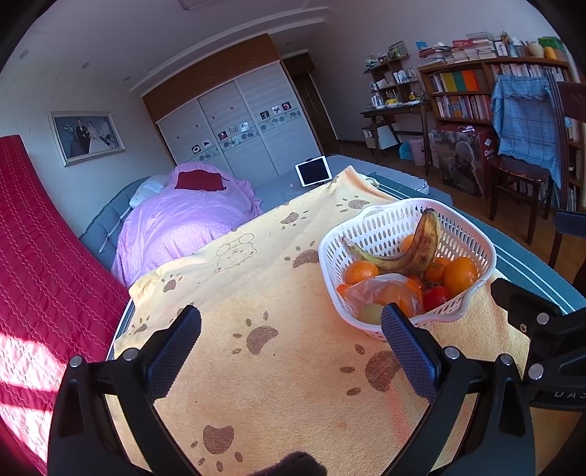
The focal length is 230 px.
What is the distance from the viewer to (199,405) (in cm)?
20.5

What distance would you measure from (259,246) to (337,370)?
12.31 inches

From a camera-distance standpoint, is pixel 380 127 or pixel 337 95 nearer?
pixel 380 127

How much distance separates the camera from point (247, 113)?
3248mm

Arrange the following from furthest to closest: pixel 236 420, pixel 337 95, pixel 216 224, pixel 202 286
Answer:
pixel 337 95 → pixel 216 224 → pixel 202 286 → pixel 236 420

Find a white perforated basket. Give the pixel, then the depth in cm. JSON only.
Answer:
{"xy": [479, 243], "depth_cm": 16.5}

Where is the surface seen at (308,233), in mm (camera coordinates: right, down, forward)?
(33, -16, 413)

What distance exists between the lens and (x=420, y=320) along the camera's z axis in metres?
0.134

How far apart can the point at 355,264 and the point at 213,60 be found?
4.098m

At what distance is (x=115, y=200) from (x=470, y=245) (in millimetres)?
2115

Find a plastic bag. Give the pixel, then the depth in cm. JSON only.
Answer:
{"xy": [381, 289], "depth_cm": 18.8}

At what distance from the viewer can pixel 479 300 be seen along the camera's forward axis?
177 millimetres

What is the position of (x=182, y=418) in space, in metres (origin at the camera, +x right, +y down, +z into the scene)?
(-0.135, 0.219, 0.191)

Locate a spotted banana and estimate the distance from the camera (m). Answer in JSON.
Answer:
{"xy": [417, 248], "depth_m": 0.202}

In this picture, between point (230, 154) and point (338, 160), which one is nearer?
point (338, 160)

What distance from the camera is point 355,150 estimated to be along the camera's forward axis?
3867mm

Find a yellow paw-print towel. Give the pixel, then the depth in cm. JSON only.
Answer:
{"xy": [263, 278], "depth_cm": 35.9}

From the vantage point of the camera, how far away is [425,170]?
2.098 meters

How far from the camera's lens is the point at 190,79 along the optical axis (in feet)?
9.048

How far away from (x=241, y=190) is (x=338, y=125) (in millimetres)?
3693

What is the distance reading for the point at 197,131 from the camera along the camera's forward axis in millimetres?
3233
